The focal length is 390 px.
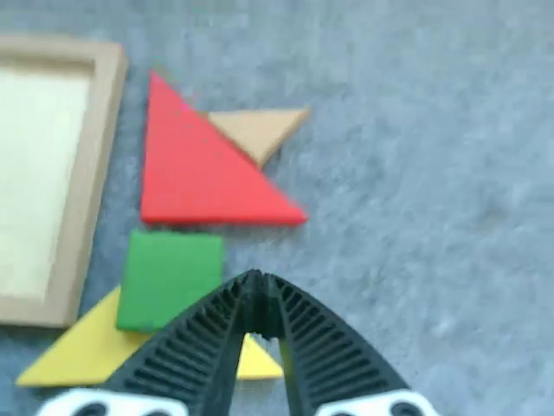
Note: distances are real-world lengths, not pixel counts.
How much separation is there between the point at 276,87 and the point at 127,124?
0.235ft

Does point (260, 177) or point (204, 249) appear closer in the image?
point (204, 249)

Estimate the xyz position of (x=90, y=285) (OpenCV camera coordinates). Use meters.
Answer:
(-0.080, 0.031, 0.159)

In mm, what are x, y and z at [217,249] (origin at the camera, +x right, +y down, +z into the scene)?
(-27, 16, 150)

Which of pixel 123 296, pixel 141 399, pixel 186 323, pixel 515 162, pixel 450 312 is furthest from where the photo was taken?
pixel 515 162

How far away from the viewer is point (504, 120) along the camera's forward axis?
0.644 ft

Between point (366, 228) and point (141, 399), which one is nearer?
point (141, 399)

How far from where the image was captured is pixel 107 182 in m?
0.171

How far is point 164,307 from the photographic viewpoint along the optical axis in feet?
0.463

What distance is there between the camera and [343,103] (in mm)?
191

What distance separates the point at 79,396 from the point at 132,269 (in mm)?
77

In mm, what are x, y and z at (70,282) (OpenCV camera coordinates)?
(-87, 30, 157)

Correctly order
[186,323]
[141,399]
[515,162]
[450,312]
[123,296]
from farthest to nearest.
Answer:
1. [515,162]
2. [450,312]
3. [123,296]
4. [186,323]
5. [141,399]

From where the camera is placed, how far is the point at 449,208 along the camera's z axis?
7.08 inches

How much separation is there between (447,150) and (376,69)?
54 millimetres

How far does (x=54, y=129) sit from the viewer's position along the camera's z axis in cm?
17.6

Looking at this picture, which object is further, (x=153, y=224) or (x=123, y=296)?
(x=153, y=224)

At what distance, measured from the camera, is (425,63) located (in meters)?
0.202

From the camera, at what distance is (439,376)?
159 millimetres

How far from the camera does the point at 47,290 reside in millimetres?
156

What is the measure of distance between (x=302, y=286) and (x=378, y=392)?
0.284 feet

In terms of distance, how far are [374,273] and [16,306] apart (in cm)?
14.4

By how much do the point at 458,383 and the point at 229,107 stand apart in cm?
15.5
